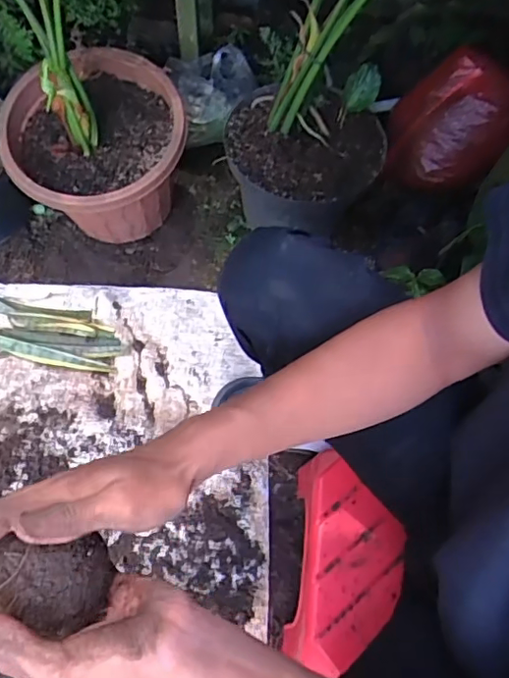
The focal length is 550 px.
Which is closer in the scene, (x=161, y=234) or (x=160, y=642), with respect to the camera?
(x=160, y=642)

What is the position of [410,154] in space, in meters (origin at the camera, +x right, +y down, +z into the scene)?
(0.298, -0.354, 1.052)

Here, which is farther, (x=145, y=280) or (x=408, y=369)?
(x=145, y=280)

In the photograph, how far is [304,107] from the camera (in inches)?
36.19

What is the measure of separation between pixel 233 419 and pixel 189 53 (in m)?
0.92

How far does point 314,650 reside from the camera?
2.110ft

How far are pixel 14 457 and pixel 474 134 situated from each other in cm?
96.5

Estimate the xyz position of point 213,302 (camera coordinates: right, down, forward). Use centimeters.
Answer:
(-7.4, -6.6, 98.6)

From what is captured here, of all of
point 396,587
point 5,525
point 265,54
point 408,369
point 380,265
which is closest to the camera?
point 5,525

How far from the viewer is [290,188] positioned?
88.9cm

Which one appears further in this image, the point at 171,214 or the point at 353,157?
the point at 171,214

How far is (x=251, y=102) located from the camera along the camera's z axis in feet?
3.20

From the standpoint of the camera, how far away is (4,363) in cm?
93.9

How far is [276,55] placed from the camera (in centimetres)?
126.5

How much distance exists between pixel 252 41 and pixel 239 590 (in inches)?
44.66

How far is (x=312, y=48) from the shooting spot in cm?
80.2

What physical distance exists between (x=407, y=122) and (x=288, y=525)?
779 mm

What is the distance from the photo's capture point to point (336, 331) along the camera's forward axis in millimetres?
471

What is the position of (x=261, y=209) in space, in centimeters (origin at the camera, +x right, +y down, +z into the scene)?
(1.3, -22.8, 96.1)

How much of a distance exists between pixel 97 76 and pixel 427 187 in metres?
0.63

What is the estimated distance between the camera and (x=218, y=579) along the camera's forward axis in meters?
0.82

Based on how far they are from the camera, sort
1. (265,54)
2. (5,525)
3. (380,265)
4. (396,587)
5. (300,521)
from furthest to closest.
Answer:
(265,54) > (380,265) > (300,521) > (396,587) > (5,525)

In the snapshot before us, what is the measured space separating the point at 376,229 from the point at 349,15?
16.04 inches
